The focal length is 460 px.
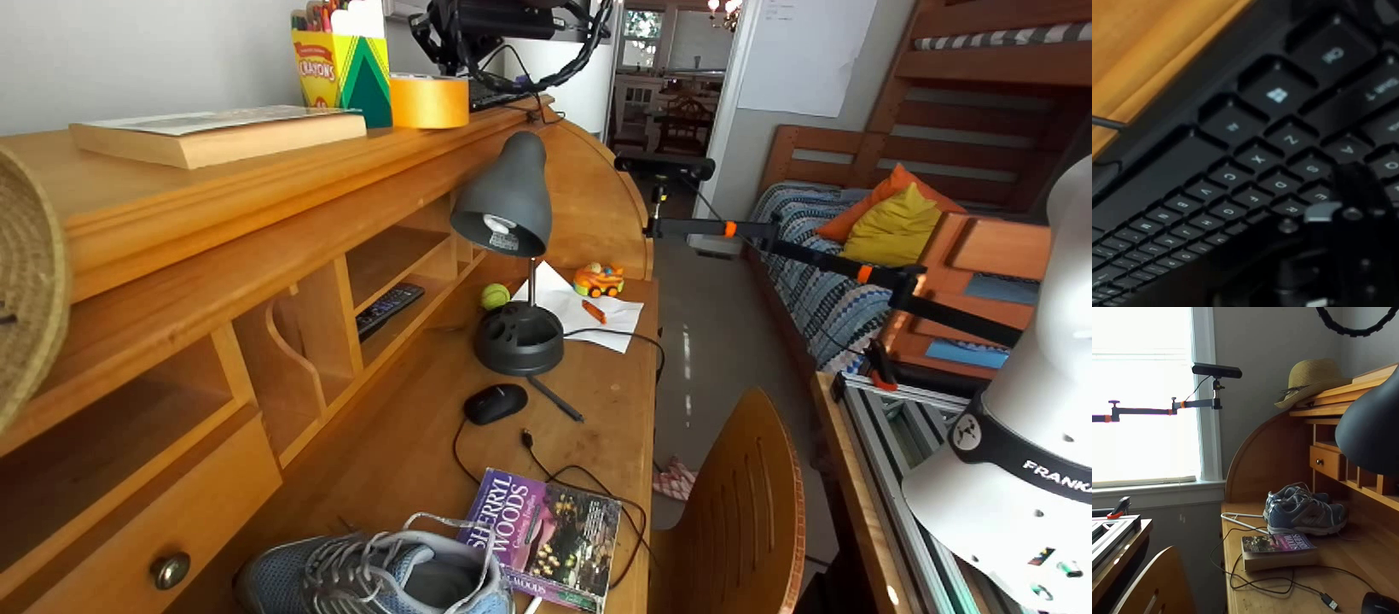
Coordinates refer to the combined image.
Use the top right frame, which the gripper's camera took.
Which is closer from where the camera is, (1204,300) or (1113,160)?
(1204,300)

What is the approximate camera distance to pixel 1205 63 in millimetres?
144

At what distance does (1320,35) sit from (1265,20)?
16 millimetres

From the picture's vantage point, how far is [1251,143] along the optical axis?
0.569 ft

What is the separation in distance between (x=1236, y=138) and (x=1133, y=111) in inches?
1.96

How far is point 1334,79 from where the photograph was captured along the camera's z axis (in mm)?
138

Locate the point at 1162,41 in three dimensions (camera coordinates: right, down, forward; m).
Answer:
(-0.030, -0.041, 0.169)

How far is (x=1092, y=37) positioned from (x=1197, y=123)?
9.1cm

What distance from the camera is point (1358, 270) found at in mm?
95

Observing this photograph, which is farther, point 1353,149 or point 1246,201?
point 1246,201

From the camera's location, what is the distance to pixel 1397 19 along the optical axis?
0.120 metres

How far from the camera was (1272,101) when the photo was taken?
0.148 meters

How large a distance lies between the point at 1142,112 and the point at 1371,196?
88 mm

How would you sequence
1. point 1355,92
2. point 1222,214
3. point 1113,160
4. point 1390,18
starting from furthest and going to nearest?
point 1222,214 → point 1113,160 → point 1355,92 → point 1390,18

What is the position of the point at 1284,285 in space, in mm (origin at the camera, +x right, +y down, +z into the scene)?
(10, 35, 122)

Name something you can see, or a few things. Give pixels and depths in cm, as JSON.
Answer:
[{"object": "keyboard", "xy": [1209, 154], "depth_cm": 18.0}]

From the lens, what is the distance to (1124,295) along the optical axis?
0.365m

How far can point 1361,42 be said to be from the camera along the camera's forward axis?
123mm
